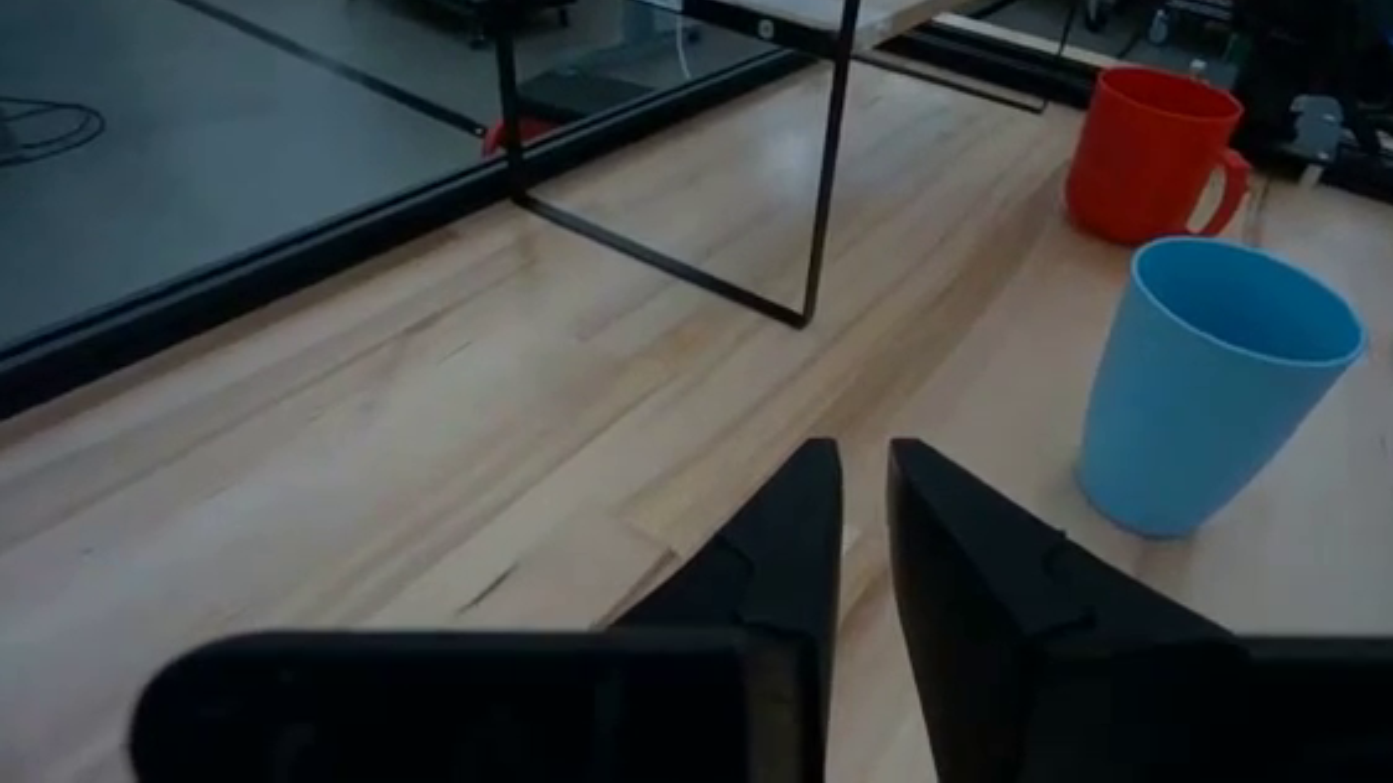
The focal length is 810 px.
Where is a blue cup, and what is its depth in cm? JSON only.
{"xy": [1181, 412], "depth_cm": 27.1}
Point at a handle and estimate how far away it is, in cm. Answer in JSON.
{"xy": [1235, 167], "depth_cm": 44.7}
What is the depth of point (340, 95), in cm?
253.2
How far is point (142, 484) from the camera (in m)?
0.28
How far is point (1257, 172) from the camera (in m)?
0.63
